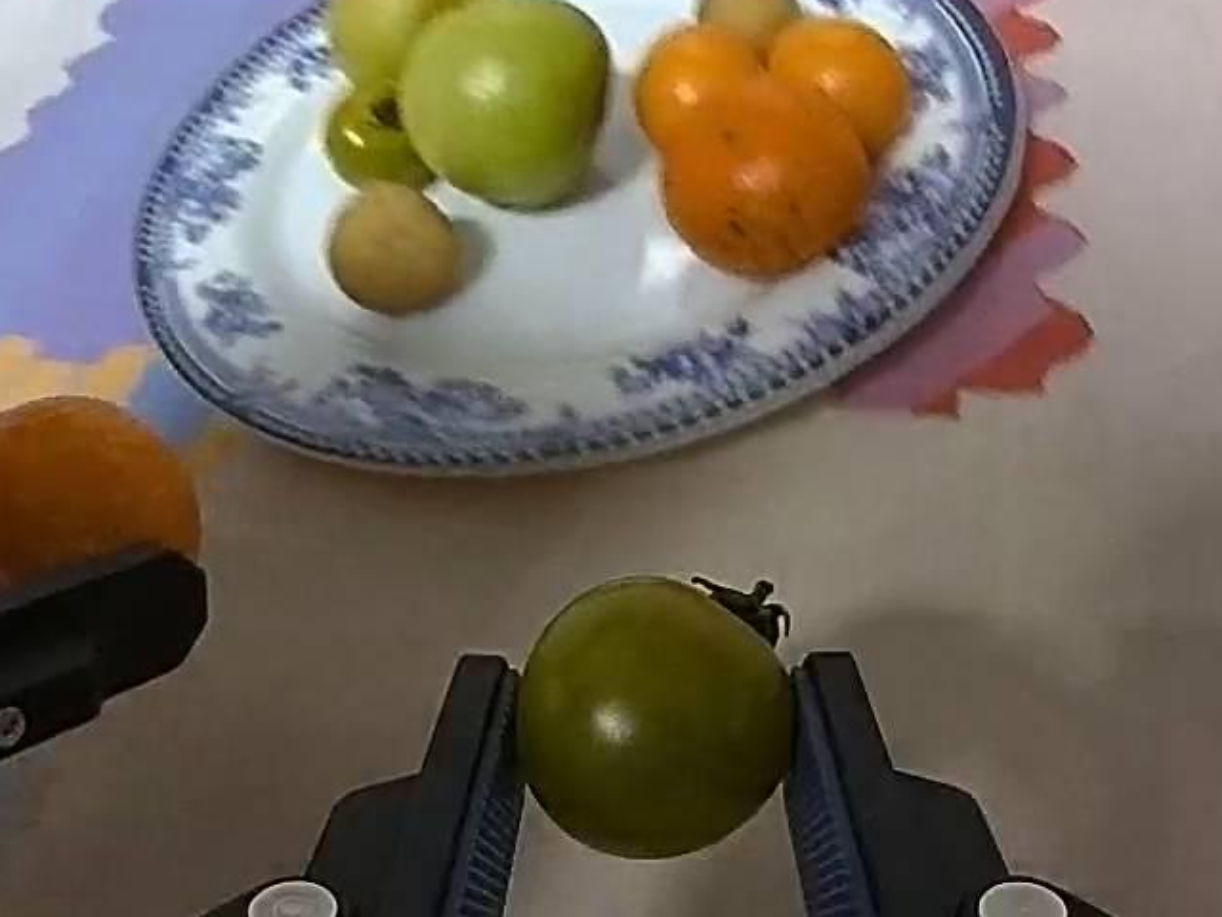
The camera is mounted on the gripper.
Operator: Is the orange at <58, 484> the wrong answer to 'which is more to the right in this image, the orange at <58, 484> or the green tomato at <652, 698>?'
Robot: Yes.
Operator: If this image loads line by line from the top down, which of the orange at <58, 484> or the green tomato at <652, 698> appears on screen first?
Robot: The orange.
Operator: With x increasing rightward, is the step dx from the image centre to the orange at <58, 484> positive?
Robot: No.
